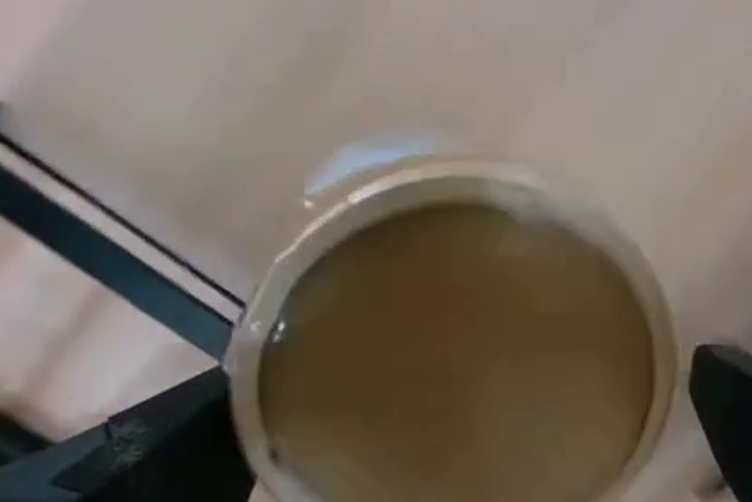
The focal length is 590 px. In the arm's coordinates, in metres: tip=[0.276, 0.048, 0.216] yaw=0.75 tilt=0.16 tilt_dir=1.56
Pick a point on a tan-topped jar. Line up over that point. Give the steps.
Tan-topped jar: pixel (457, 368)
Spot straight below the gripper: (478, 369)
Error right in the picture ≈ -0.007 m
Error up in the picture ≈ 0.007 m
Picture right, in the arm's axes = (cos(yaw), sin(yaw)) = (cos(0.75), sin(0.75)) = (0.732, 0.682)
Picture up, in the arm's axes = (-sin(yaw), cos(yaw)) = (-0.682, 0.732)
Move = error right × picture right + error up × picture up = -0.007 × (0.732, 0.682) + 0.007 × (-0.682, 0.732) = (-0.010, 0.000) m
New position = tip + move = (0.276, 0.048) + (-0.010, 0.000) = (0.266, 0.048) m
Distance to move = √((-0.010)² + 0.000²) = 0.010 m
Already lined up (within 0.02 m)? 0.010 < 0.02, so yes
